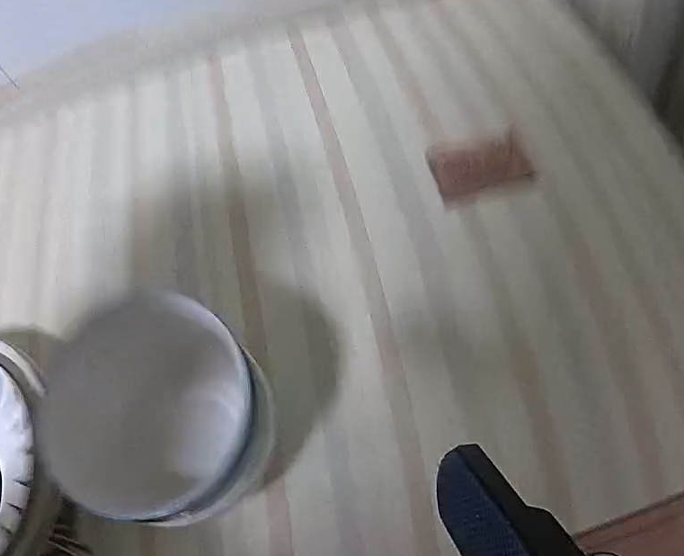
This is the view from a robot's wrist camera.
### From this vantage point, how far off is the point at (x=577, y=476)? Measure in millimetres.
Roughly 298 millimetres.

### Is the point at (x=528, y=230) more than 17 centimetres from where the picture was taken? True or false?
True.

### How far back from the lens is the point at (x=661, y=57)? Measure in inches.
Close to 17.4 inches.

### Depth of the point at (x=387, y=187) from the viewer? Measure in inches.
Maybe 16.0 inches.

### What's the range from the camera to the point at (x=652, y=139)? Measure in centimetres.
Depth: 39.2 centimetres.

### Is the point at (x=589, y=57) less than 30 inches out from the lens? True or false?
True.

